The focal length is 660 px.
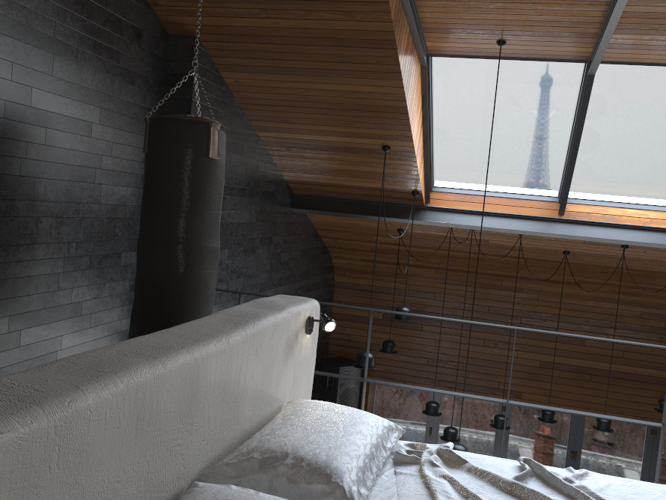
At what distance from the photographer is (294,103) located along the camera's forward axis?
5176 mm

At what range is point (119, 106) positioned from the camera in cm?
408

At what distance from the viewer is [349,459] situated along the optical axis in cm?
209

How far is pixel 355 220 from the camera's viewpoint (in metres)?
7.40

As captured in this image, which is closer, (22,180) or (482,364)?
(22,180)

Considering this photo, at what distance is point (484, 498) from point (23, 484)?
1502mm

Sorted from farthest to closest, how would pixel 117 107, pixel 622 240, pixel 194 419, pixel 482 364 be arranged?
pixel 482 364 → pixel 622 240 → pixel 117 107 → pixel 194 419

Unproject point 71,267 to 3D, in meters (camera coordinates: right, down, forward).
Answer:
(-1.48, 0.10, 3.78)

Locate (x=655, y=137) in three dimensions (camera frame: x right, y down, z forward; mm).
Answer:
(2774, -967, 5640)

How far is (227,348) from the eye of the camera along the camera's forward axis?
2.14 m

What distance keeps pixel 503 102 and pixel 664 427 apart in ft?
9.82

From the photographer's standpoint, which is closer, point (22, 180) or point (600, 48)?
point (22, 180)

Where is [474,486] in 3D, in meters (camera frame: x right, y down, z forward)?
(0.49, 0.82, 2.31)

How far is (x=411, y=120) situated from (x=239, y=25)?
5.15 ft

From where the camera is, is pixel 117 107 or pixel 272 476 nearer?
pixel 272 476

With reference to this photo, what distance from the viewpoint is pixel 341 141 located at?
565 cm

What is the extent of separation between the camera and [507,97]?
568 cm

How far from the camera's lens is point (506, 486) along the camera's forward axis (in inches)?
90.3

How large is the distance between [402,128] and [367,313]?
14.0 ft

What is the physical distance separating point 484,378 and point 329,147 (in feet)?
14.4

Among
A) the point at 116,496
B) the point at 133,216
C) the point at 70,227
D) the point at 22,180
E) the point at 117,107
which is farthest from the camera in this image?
the point at 133,216

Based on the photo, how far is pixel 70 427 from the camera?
1364 mm

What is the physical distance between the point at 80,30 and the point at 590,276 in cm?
623
